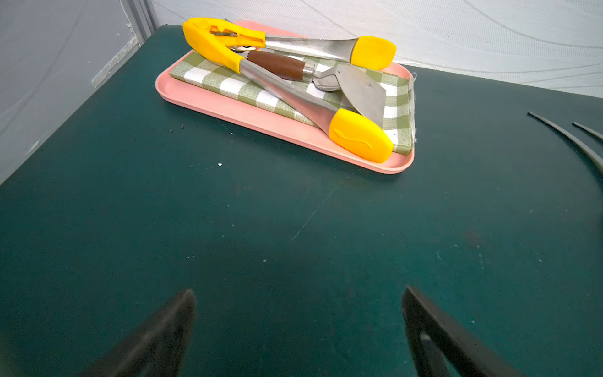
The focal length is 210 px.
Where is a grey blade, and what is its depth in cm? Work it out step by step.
Position in the image: (365, 93)
Edge pixels: (335, 71), (384, 110)
Size in pixels = √((384 − 335)² + (110 − 71)²) = 63 px
Real size ≈ 7.5 cm
Distance from the camera = focal length × real size / size in pixels = 210 × 7.5 / 63 = 25.0 cm
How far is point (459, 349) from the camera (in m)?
0.065
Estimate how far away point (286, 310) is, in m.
0.142
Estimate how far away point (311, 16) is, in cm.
33.1
